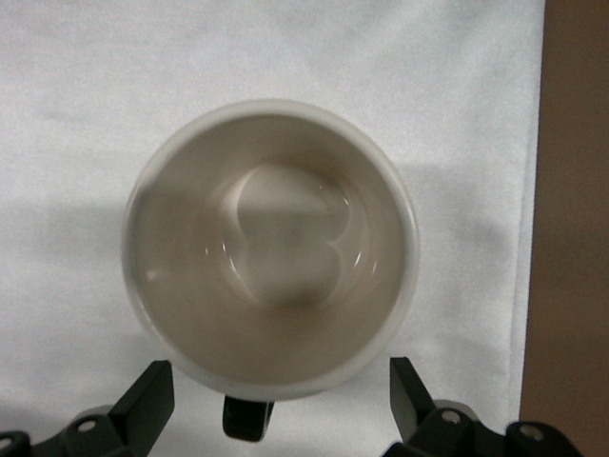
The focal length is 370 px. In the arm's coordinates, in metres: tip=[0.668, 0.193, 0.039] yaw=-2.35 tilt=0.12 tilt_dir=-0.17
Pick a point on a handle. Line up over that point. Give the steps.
Handle: at (245, 418)
Where the gripper would land: (289, 342)
Error right in the picture ≈ -0.012 m
Error up in the picture ≈ -0.013 m
Picture right, in the arm's axes = (cos(yaw), sin(yaw)) = (cos(-2.35), sin(-2.35)) = (-0.703, -0.711)
Picture up, in the arm's axes = (-sin(yaw), cos(yaw)) = (0.711, -0.703)
Move = error right × picture right + error up × picture up = -0.012 × (-0.703, -0.711) + (-0.013) × (0.711, -0.703) = (-0.001, 0.018) m
New position = tip + move = (0.668, 0.193) + (-0.001, 0.018) = (0.667, 0.211) m
Length of the move = √((-0.001)² + 0.018²) = 0.018 m
Lined up already (within 0.02 m)? 0.018 < 0.02, so yes
